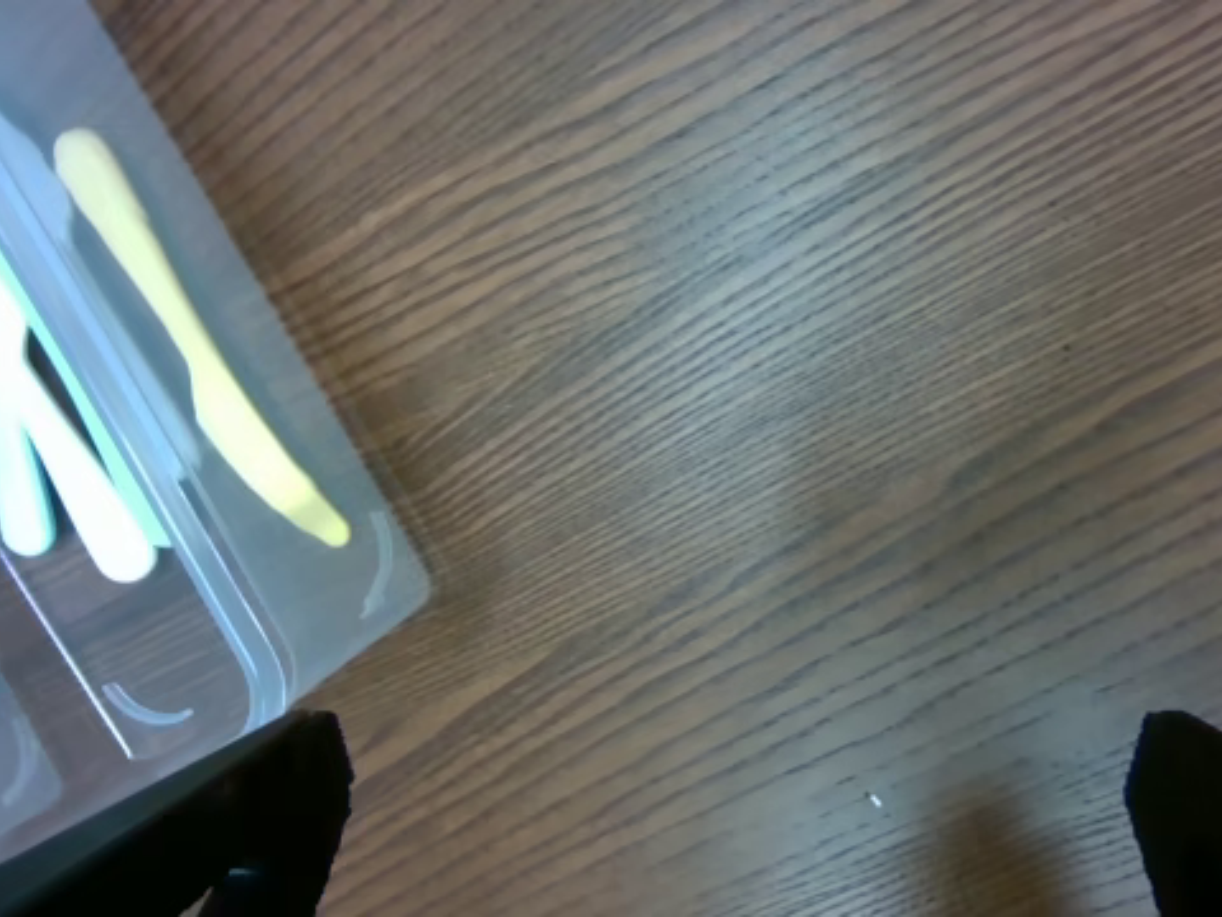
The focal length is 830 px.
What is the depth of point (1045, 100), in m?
0.241
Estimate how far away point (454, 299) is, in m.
0.283
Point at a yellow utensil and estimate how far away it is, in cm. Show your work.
Position in the image: (238, 431)
Edges: (60, 139), (313, 537)
Size in the image = sqrt((313 - 60)**2 + (537 - 139)**2) = 472 px
True size ~ 17.2 cm
Depth = focal length * true size / size in the image = 830 * 17.2 / 472 = 30.2 cm
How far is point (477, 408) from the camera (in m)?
0.286
